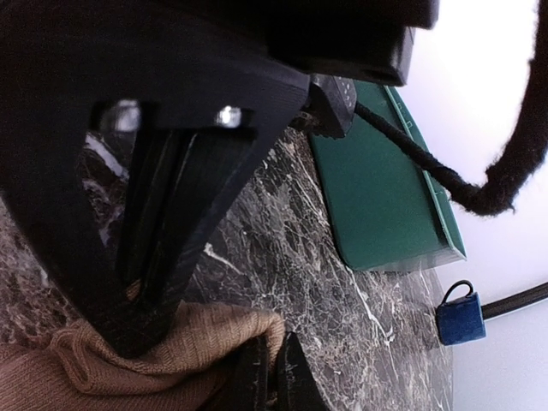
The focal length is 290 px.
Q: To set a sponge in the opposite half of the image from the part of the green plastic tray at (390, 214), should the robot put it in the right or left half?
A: left
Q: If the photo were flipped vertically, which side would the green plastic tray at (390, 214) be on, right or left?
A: right
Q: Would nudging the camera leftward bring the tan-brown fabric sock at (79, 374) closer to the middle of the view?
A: yes
